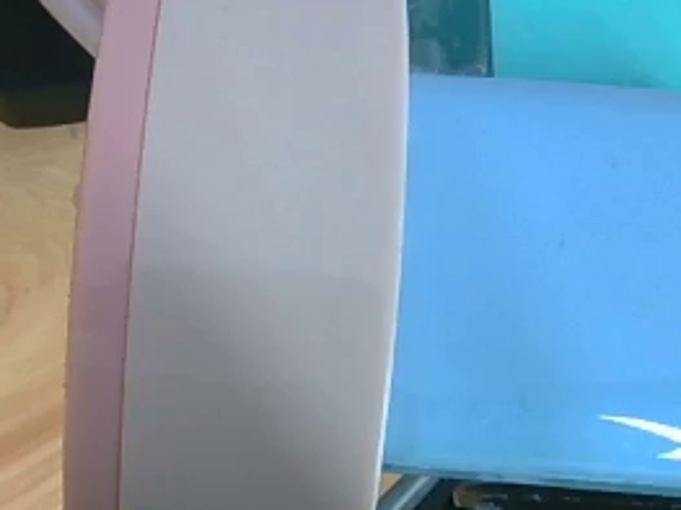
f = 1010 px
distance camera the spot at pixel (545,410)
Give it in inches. I'd say 4.0 in.
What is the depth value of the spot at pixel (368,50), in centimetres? 9.5 cm or so.
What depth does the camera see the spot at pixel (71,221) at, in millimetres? Roughly 285 mm from the viewpoint.
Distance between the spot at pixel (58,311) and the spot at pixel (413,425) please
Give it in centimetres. Just about 20.2 cm.
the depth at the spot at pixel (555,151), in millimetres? 107 mm, roughly.
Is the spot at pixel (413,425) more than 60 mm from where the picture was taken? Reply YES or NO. YES
